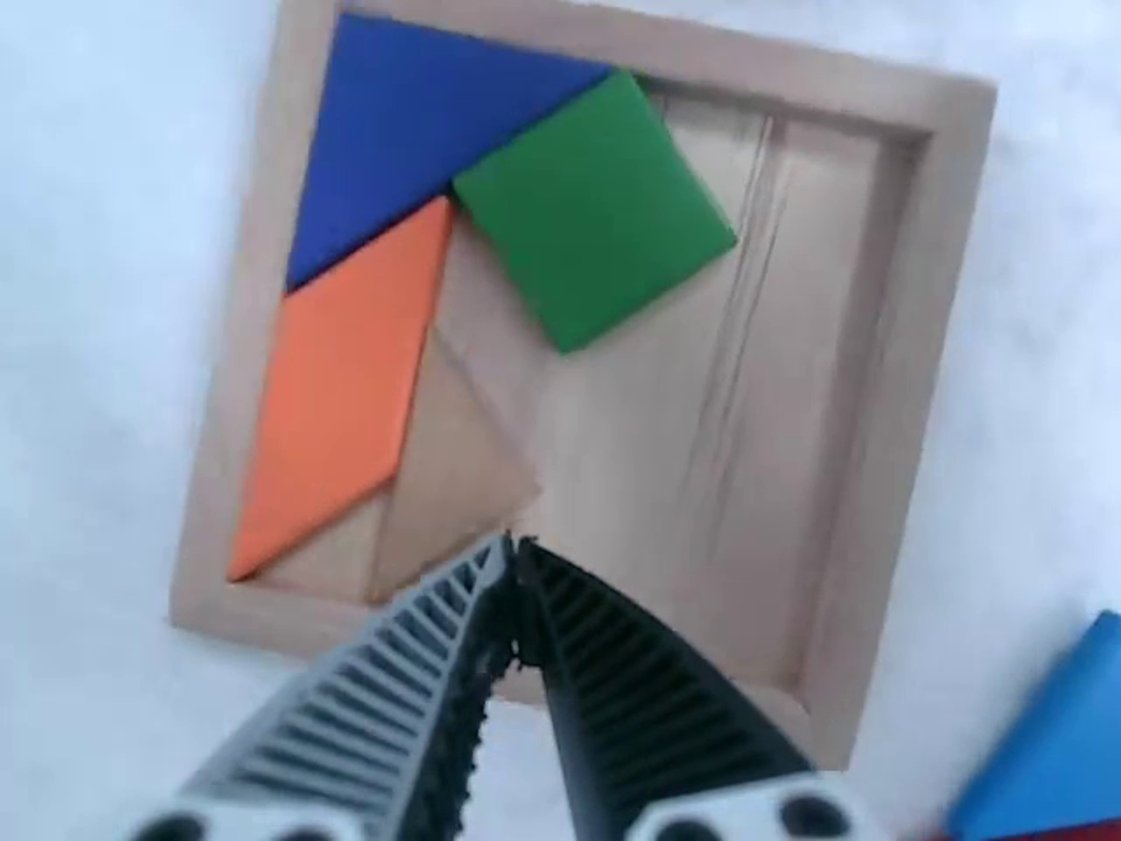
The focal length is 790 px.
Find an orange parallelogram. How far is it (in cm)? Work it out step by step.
Location: (342, 379)
Opposite edges: (269, 372), (411, 405)
Apparent size = √((411 - 269)² + (405 - 372)²) = 146 px
Actual size ≈ 2.9 cm
Depth = focal length · actual size / apparent size = 790 · 2.9 / 146 = 15.7 cm
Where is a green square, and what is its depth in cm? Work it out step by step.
Location: (592, 207)
Opposite edges: (504, 271), (680, 153)
Apparent size = √((680 - 504)² + (271 - 153)²) = 212 px
Actual size ≈ 4.0 cm
Depth = focal length · actual size / apparent size = 790 · 4.0 / 212 = 14.9 cm
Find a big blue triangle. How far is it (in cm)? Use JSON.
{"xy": [423, 132], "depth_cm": 15.3}
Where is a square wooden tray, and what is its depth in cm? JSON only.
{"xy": [955, 263], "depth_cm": 14.7}
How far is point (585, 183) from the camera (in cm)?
15.0
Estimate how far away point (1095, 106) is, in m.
0.148
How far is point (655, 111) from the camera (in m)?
0.153
